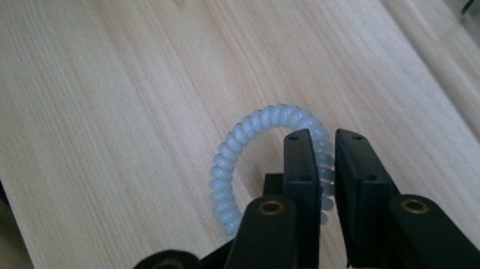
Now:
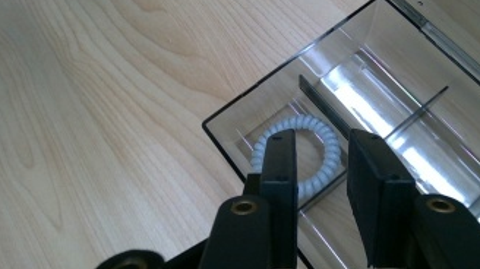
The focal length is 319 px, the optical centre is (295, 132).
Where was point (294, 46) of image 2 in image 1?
out of view
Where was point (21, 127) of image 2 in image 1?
out of view
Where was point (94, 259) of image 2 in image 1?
[220, 39]
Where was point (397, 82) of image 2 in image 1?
out of view
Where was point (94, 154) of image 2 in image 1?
out of view
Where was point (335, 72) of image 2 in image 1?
out of view
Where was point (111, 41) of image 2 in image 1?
out of view
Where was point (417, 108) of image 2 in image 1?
out of view
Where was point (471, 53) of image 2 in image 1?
out of view
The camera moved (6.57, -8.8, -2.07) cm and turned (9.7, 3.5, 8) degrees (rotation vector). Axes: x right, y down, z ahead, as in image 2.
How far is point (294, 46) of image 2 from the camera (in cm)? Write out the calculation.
In image 1: out of view, so can't triangulate
Depth by eye ≈ 22.3 cm
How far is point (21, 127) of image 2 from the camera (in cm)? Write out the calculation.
In image 1: out of view, so can't triangulate
Depth by eye ≈ 21.5 cm
